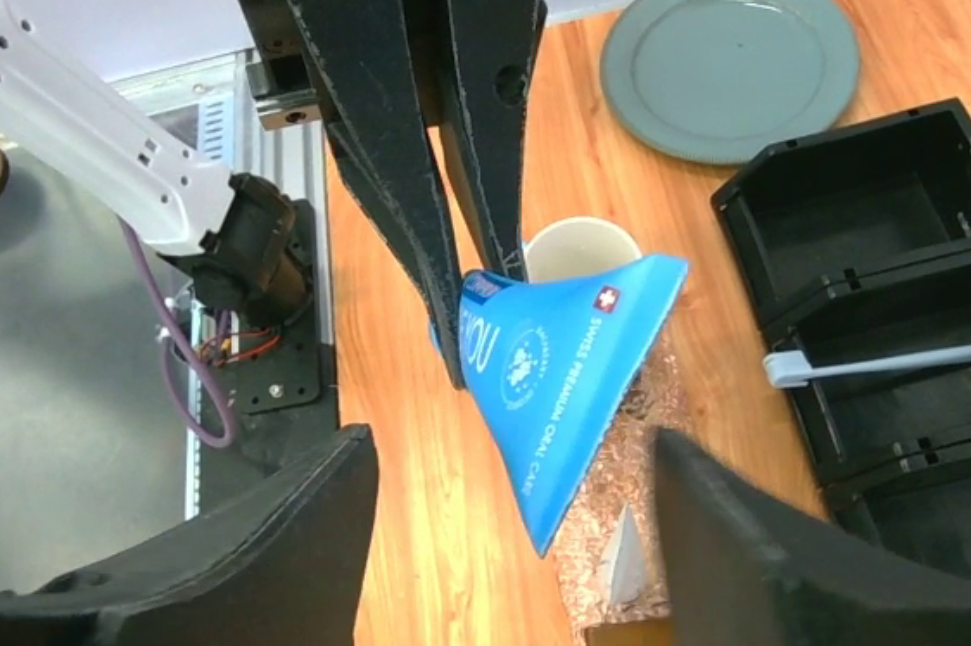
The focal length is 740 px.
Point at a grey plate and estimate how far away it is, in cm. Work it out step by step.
Position in the image: (731, 63)
Opposite edges: (612, 111), (843, 14)
Size in the image = √((843 − 612)² + (111 − 14)²) = 251 px
Real size ≈ 22.5 cm
Depth = focal length × real size / size in the image = 740 × 22.5 / 251 = 66.3 cm
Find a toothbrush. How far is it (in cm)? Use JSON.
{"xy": [895, 361], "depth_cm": 51.2}
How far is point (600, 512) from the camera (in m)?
0.534
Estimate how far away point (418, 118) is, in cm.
16.0
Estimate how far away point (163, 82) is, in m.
0.778
